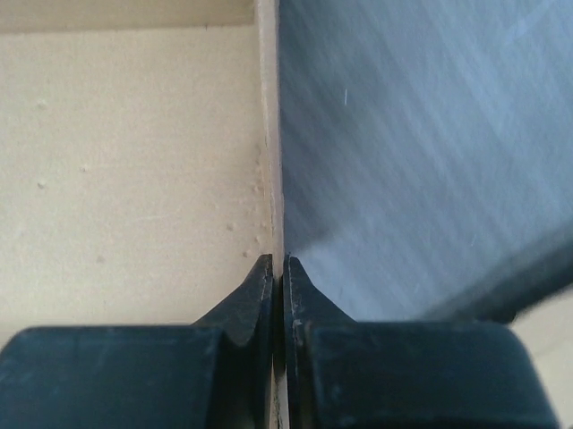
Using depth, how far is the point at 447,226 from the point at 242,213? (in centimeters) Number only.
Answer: 11.1
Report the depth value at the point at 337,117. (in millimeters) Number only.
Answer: 174
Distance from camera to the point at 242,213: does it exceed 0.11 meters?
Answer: yes
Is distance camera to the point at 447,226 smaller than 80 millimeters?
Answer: no
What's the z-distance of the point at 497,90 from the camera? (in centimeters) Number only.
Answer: 17.1
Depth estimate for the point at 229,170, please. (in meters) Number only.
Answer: 0.174
